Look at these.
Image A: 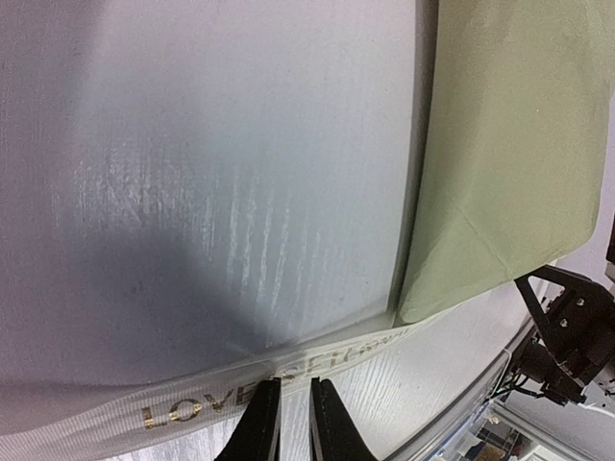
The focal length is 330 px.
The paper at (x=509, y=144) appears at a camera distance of 4 inches.
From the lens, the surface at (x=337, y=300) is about 4 inches away.
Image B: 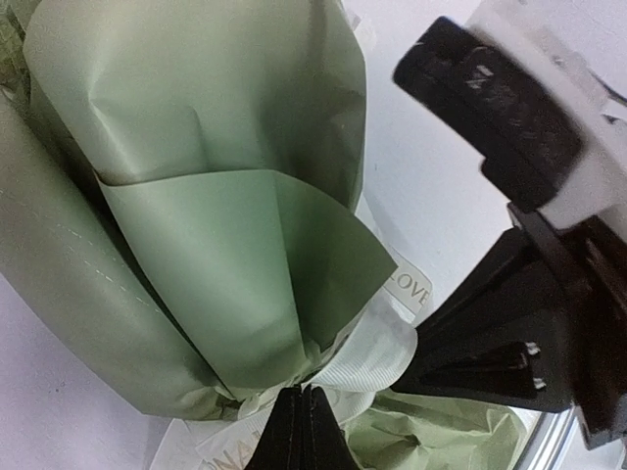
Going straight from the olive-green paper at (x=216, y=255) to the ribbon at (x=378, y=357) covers 3 inches.
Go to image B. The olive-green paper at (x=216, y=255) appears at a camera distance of 3 inches.
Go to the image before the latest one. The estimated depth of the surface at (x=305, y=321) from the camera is 4 inches.
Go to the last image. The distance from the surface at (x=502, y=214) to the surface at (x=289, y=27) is 10 inches.
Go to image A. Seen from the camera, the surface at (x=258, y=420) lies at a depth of 3 inches.
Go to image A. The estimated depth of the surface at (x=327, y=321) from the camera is 4 inches.
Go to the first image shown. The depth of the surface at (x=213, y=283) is 3 inches.
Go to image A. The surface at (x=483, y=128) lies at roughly 3 inches from the camera.
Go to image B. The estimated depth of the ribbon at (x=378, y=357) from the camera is 4 inches.
